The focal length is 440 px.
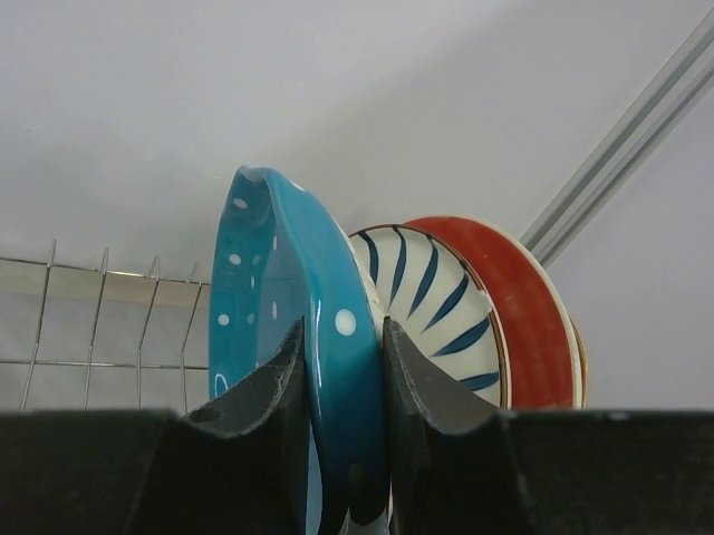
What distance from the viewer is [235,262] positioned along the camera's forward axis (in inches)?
8.77

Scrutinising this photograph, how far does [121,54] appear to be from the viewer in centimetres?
23.2

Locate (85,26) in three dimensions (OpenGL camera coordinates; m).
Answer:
(-0.137, 0.123, -0.219)

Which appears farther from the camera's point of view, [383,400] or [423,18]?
[423,18]

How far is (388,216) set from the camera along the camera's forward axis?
37.1cm

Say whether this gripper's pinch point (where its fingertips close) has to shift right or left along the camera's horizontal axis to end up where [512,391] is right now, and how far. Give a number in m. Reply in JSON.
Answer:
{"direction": "right", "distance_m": 0.082}

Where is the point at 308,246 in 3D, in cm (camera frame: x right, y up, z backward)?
(-1.3, 0.6, -12.3)

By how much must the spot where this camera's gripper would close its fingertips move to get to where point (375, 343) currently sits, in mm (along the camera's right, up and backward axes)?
(7, 1, 32)

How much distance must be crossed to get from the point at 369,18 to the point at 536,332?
207 mm

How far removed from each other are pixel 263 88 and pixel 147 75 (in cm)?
6.5

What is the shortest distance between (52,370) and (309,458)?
300 millimetres

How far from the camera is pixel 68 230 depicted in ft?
0.933

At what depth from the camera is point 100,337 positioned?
1.084 ft

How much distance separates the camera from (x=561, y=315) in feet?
0.723

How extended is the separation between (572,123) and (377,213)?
0.611 ft

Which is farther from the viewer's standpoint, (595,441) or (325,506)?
(325,506)

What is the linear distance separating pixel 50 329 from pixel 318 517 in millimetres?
298

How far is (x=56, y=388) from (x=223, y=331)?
0.628 feet

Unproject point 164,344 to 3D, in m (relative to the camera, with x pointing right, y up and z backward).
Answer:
(-0.153, -0.062, -0.350)

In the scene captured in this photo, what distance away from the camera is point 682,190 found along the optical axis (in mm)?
375

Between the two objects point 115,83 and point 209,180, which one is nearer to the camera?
point 115,83

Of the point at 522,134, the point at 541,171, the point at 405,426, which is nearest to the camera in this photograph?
the point at 405,426

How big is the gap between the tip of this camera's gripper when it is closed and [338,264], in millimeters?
34

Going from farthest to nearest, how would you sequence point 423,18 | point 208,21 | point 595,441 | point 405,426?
point 423,18
point 208,21
point 405,426
point 595,441

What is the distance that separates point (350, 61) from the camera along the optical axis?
10.84 inches

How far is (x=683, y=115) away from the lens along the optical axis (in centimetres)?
37.2

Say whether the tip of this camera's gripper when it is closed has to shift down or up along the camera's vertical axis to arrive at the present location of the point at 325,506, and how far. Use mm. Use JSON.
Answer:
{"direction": "down", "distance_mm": 33}
